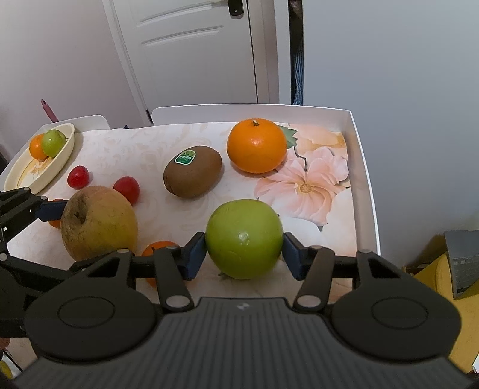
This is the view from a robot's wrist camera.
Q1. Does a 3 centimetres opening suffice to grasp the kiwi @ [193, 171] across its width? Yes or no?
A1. no

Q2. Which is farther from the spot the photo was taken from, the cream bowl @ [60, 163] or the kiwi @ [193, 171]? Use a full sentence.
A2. Seen from the camera, of the cream bowl @ [60, 163] and the kiwi @ [193, 171] the further one is the cream bowl.

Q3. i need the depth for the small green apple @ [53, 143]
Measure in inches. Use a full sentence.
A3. The camera is separated from the small green apple @ [53, 143] by 11.4 inches.

